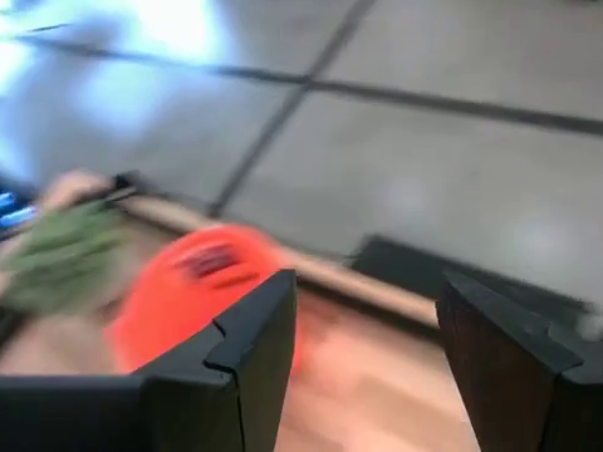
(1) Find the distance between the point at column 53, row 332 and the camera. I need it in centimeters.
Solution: 62.2
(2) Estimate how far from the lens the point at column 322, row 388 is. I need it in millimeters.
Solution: 435
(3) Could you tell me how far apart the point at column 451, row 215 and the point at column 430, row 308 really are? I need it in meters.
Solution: 1.068
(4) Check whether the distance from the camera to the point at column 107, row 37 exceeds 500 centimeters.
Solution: Nope
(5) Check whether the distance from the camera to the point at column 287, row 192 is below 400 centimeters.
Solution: Yep
